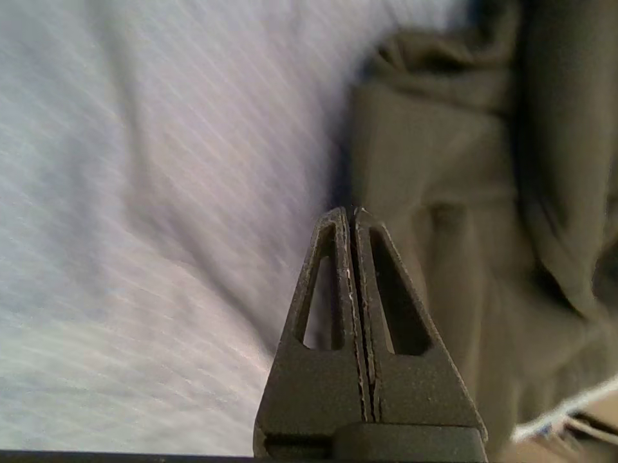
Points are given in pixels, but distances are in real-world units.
- point (x=318, y=135) to point (x=103, y=307) straight line: 125 millimeters.
- point (x=242, y=321) distance from viewpoint: 198 millimeters.
- point (x=103, y=307) depth from viewpoint: 167 millimeters.
- lens-to-point (x=547, y=393) distance: 315 millimeters.
- point (x=547, y=393) → point (x=473, y=332) length: 133 millimeters.
- Euclidean point (x=342, y=377)–point (x=242, y=321): 126 millimeters.
- point (x=473, y=332)-point (x=342, y=377) closer to camera: Point (x=342, y=377).
